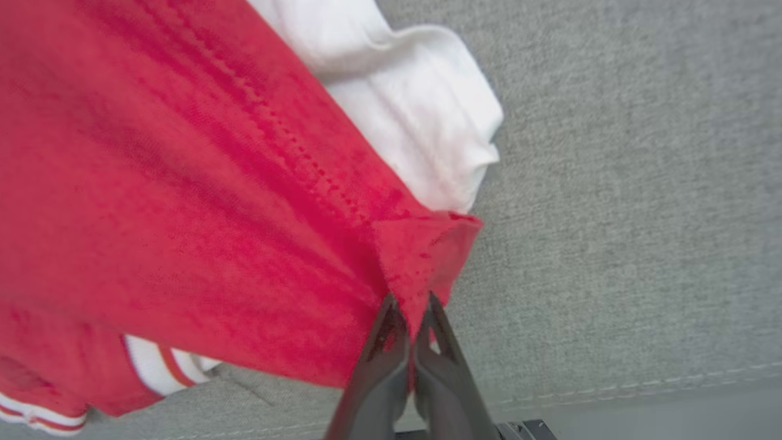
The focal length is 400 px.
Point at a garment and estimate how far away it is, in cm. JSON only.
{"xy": [401, 77], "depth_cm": 9.9}
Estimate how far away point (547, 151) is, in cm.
11.0
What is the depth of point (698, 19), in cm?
9.8
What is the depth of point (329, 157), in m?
0.11
